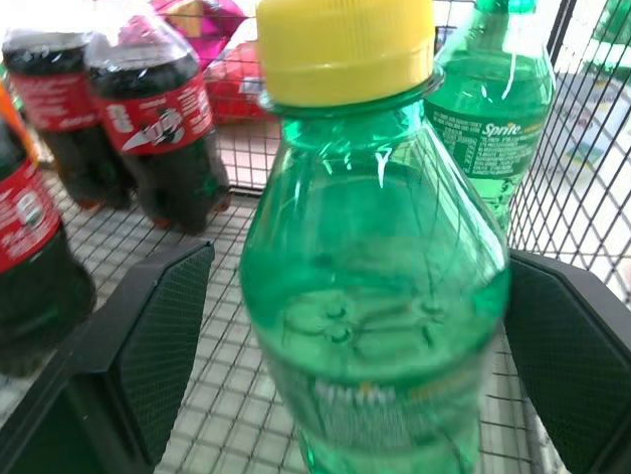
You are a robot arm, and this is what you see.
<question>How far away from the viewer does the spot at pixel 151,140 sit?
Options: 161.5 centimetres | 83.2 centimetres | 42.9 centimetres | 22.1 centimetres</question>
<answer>22.1 centimetres</answer>
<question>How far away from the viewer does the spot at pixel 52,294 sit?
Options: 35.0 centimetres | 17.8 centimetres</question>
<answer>17.8 centimetres</answer>
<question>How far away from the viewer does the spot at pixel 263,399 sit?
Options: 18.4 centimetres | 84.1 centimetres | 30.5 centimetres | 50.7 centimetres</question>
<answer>18.4 centimetres</answer>
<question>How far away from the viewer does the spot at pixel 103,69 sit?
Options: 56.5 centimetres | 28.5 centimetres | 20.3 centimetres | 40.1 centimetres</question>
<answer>20.3 centimetres</answer>
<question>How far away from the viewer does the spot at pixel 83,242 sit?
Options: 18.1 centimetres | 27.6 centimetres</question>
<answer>27.6 centimetres</answer>
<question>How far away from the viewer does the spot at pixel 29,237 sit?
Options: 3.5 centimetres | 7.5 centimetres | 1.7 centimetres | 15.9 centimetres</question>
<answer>15.9 centimetres</answer>
